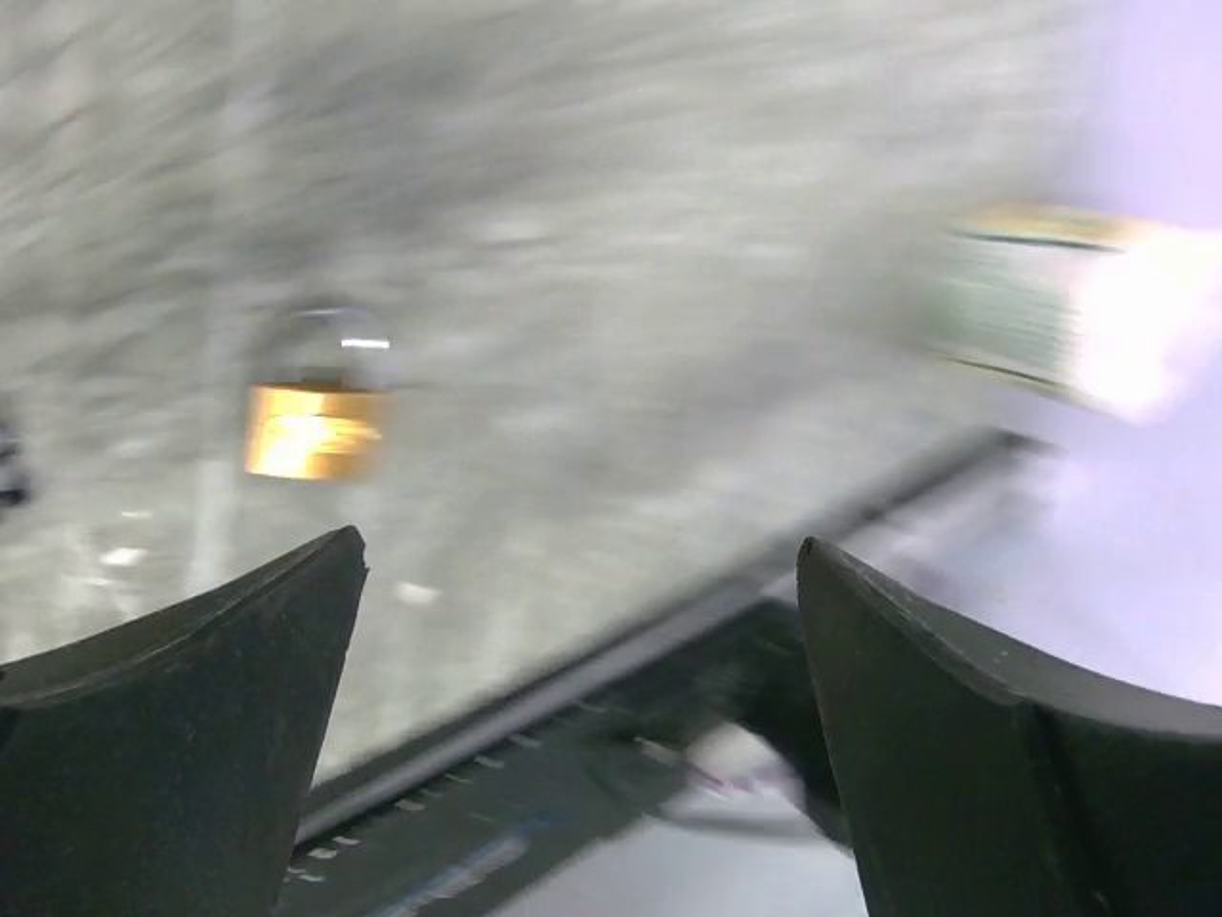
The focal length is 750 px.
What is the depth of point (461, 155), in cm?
24.9
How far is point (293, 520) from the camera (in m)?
0.267
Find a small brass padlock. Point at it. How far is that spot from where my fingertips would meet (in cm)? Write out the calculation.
Where the fingertips would meet: pixel (578, 552), depth ≈ 14.9 cm
Small brass padlock: pixel (316, 415), depth ≈ 24.9 cm
Forward = object depth − fingertip depth = 24.9 − 14.9 = 10.0 cm
Right of the fingertips ≈ -9.2 cm
Down from the fingertips ≈ -3.4 cm
Total distance = √(forward² + right² + down²) = √(10.0² + (-9.2)² + (-3.4)²) = 14.0 cm
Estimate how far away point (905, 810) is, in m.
0.094
